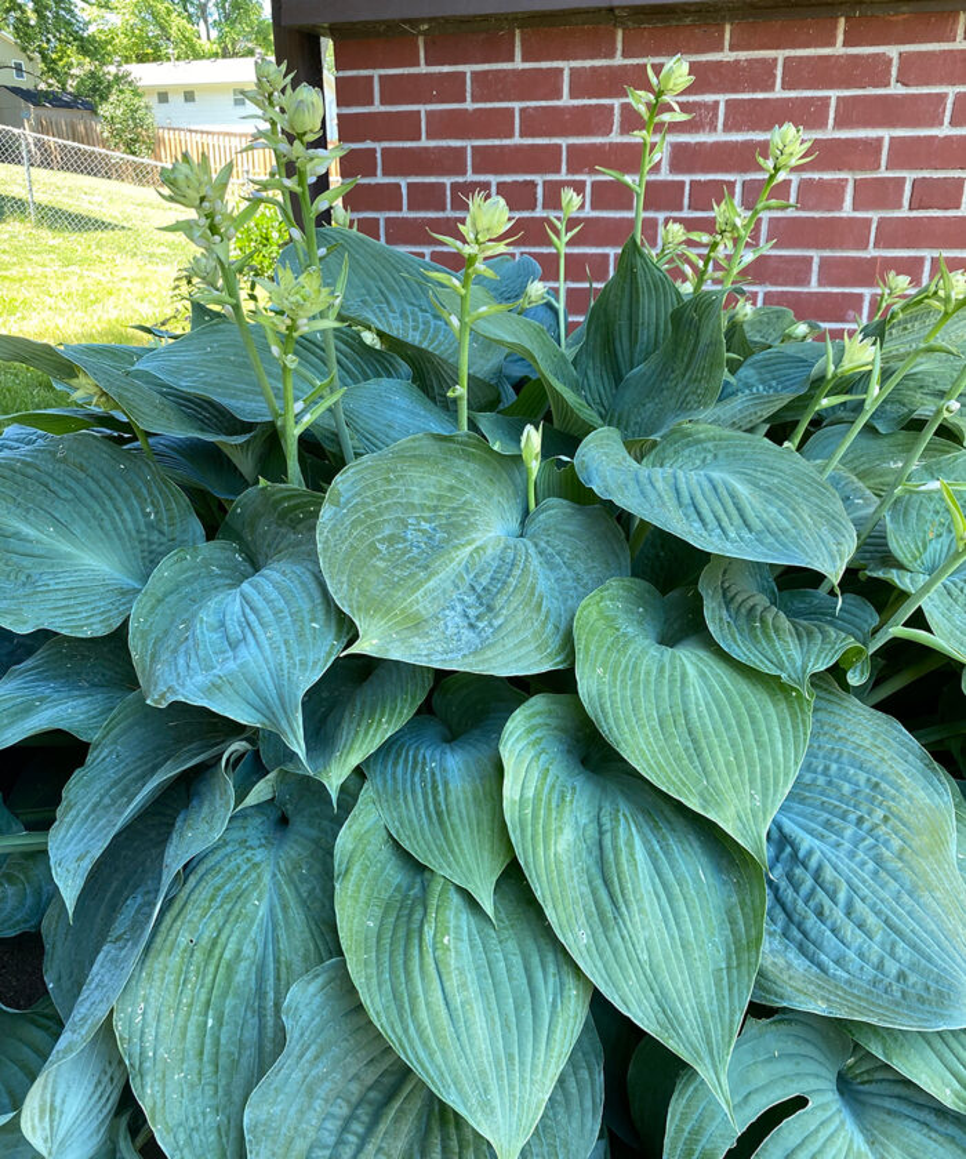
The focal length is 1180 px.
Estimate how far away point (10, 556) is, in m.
1.155
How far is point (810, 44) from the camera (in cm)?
159.5
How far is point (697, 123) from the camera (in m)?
1.637
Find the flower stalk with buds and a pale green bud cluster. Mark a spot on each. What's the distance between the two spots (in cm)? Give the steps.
Flower stalk with buds: pixel (474, 257), depth ≈ 113.3 cm
Pale green bud cluster: pixel (296, 301), depth ≈ 111.2 cm
Offset in the image plane ≈ 17.4 cm
Depth offset = 113.3 - 111.2 = 2.1 cm
Total distance = sqrt(offset in the image plane^2 + depth offset^2) = sqrt(17.4^2 + 2.1^2) = 17.5 cm
